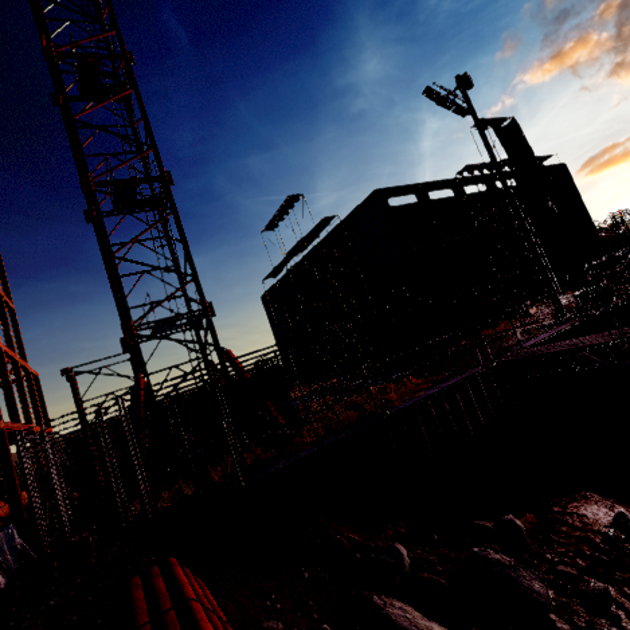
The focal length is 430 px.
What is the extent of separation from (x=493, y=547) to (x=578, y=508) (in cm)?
433

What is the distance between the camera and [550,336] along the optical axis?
1455 cm

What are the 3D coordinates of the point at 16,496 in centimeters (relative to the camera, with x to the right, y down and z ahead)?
(-1122, 674, 1774)

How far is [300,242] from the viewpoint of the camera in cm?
3698

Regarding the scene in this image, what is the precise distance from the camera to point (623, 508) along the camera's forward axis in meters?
12.4

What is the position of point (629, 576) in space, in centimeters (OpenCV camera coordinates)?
(650, 531, 884)

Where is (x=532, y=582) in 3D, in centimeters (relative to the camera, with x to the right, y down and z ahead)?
(363, 435, 722)

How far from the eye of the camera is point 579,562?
919 centimetres

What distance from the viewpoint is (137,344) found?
13693 mm

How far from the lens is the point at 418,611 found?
7.87m

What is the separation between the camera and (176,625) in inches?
120

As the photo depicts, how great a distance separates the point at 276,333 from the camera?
174 feet

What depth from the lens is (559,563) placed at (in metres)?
9.06
